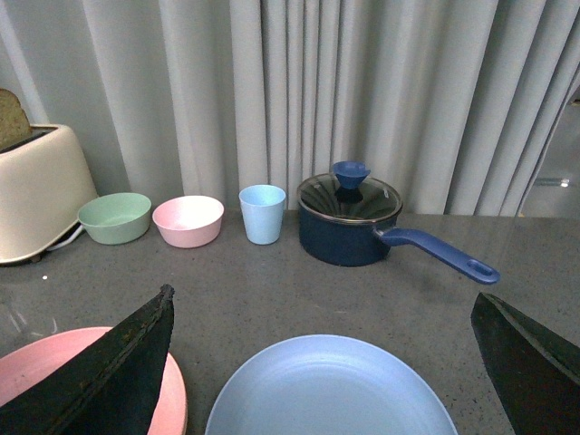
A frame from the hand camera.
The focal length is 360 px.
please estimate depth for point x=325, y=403 about 35.7 centimeters
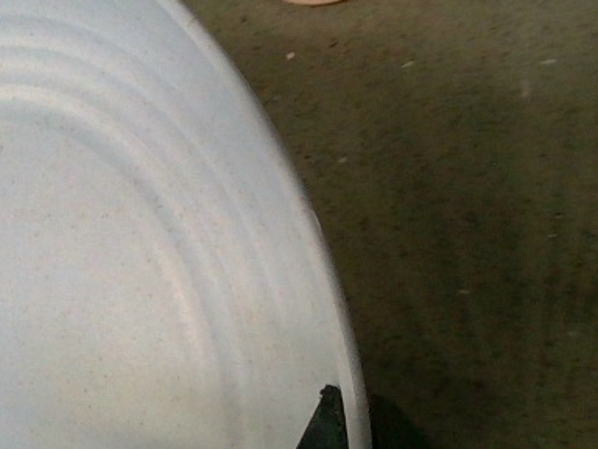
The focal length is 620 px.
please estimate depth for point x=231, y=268 about 11.8 centimeters
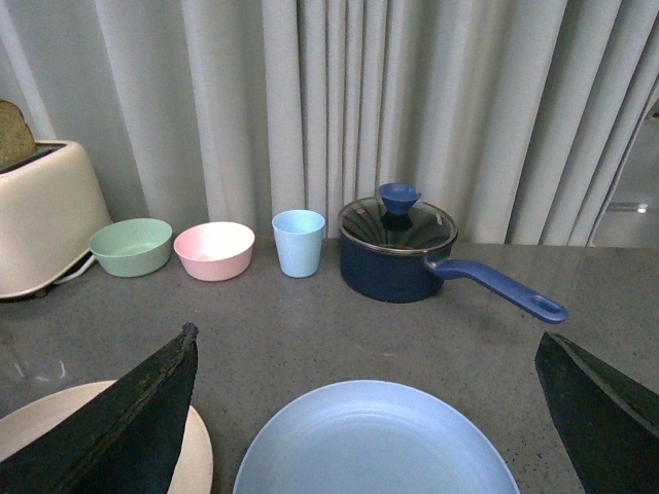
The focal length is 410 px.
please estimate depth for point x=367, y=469 about 34.8 centimeters
